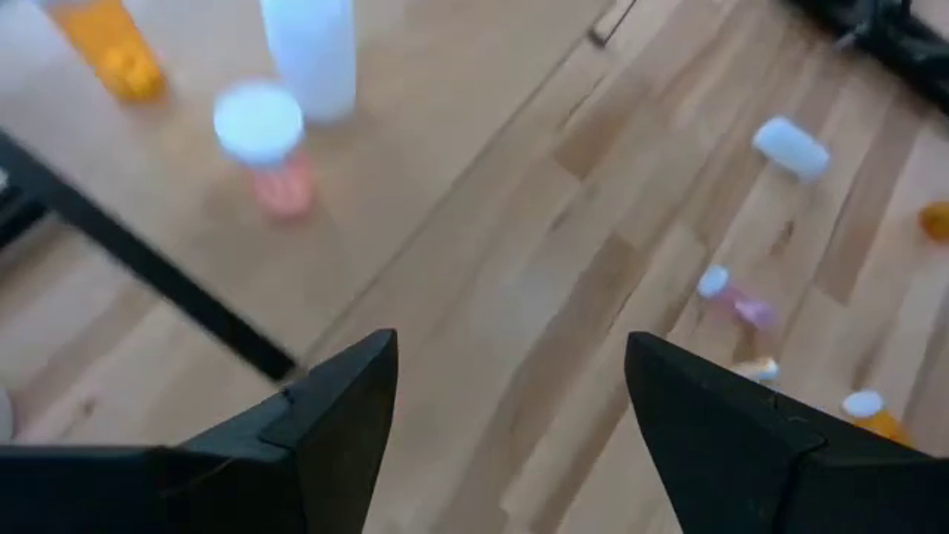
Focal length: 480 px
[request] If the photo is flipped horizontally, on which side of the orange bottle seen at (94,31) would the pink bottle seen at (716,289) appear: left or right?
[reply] left
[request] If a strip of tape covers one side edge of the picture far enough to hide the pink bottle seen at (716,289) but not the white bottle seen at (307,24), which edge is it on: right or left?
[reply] right
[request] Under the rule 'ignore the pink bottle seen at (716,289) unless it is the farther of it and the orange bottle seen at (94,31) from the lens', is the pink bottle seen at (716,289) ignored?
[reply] no
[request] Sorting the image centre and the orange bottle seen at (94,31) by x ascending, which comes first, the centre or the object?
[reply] the object
